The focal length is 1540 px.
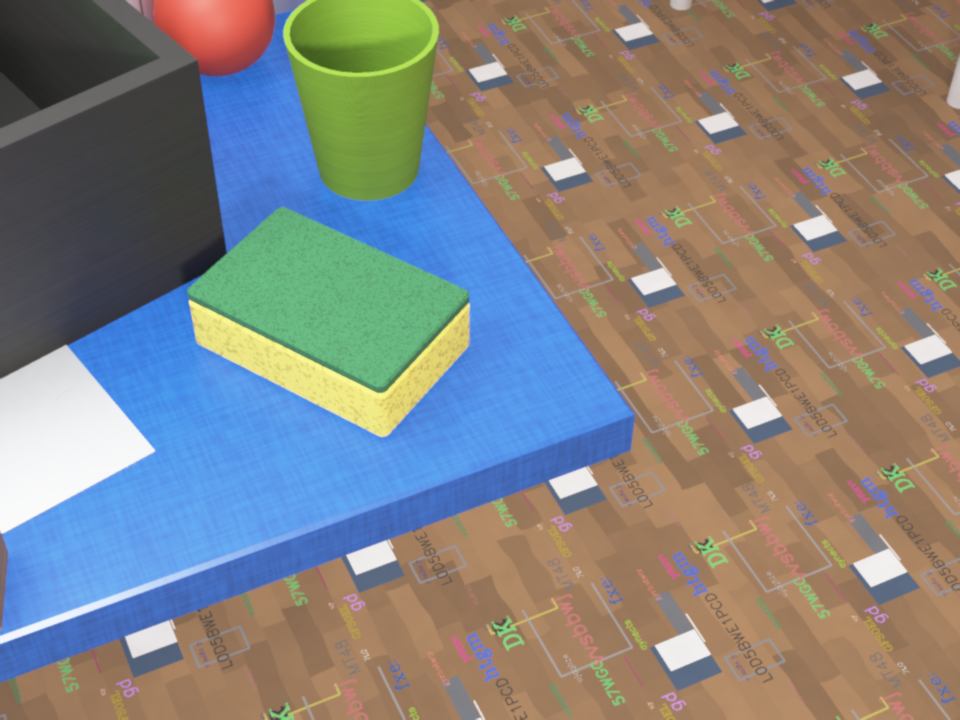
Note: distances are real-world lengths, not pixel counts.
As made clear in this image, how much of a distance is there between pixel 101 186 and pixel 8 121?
183mm

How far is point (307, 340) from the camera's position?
673mm

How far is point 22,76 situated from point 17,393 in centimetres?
22.1

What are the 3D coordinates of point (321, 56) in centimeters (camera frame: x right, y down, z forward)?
(-8.1, -15.4, 78.3)

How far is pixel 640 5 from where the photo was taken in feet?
6.590

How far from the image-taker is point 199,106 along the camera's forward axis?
0.688m

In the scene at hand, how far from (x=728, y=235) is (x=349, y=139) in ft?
3.298

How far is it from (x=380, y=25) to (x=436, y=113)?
3.522 ft

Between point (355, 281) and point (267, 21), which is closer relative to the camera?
point (355, 281)

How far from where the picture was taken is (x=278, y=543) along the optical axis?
0.644 m

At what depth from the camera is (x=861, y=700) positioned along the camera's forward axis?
1.300 metres

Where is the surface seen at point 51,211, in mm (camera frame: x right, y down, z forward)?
(-185, -64, 666)

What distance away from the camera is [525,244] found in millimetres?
1689

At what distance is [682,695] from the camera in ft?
4.271

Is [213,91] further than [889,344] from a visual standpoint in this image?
No

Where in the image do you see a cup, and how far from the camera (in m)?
[369, 107], 0.738 m

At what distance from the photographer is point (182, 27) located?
32.35 inches

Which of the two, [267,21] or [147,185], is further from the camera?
[267,21]
